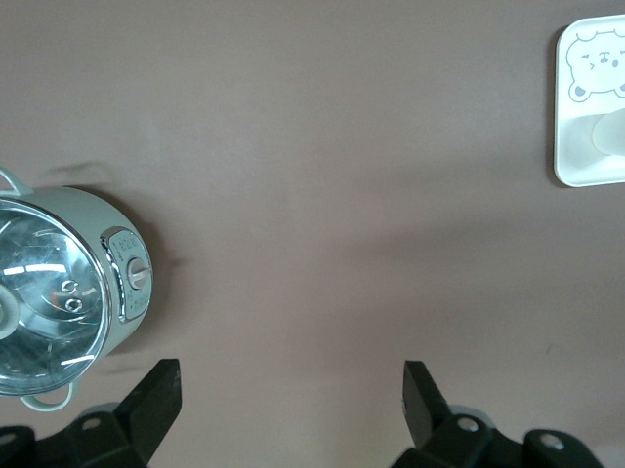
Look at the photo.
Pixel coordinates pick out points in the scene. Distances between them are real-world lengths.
distance between pixel <308, 442> and pixel <449, 229> = 415 millimeters
depth at pixel <449, 229> = 558 millimeters
pixel <425, 429> camera distance = 119 millimeters
nearer of pixel <308, 442> and pixel <67, 313> = Pixel <67, 313>
d(pixel <67, 313>, pixel <401, 184>) = 497 millimeters
real distance pixel <308, 294> to pixel <489, 121> = 362 millimeters
